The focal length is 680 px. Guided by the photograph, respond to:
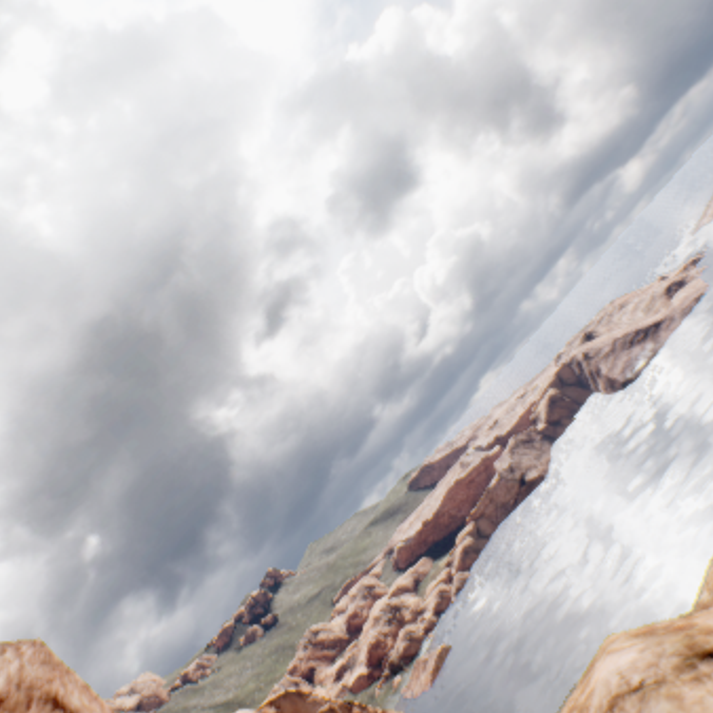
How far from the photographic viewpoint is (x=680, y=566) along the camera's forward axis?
75266mm

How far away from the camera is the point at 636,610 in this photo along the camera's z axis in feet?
252

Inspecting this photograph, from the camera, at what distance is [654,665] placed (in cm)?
360

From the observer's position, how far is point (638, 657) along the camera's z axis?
3.78 metres

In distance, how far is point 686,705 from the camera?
321cm

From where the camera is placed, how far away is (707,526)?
3003 inches

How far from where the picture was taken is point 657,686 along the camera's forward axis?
3424 millimetres

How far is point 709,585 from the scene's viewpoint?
5.54 metres
